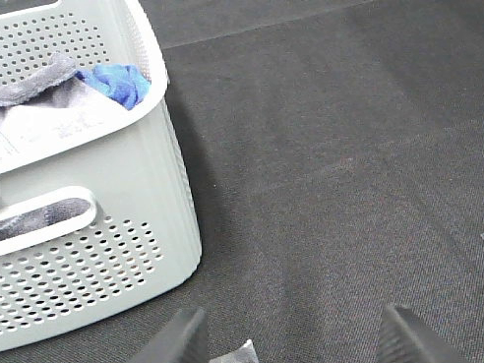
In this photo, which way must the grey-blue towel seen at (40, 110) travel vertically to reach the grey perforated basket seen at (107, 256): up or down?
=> down
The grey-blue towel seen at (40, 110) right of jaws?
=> no
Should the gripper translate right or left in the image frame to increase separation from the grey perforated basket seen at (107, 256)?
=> right
